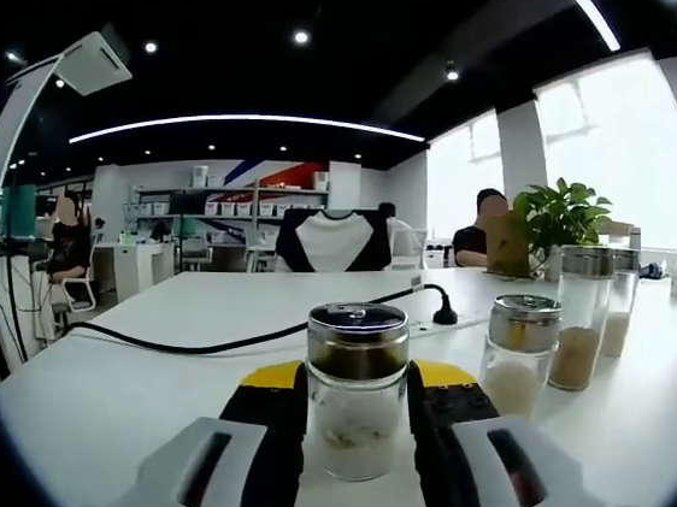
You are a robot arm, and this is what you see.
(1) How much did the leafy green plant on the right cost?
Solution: I can't tell what the plant cost from a photo.
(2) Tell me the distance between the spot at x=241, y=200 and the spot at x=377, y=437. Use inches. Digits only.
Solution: 198.1
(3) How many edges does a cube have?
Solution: A cube has 12 edges.
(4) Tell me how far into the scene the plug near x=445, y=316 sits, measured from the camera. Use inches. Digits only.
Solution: 12.8
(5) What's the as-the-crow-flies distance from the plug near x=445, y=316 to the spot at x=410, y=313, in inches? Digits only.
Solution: 2.8
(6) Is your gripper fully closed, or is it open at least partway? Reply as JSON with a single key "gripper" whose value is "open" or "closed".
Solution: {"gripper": "open"}
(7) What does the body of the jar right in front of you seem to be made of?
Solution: It seems to be made of clear glass, or possibly clear plastic.
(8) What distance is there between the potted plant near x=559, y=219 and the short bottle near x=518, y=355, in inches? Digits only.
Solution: 31.9
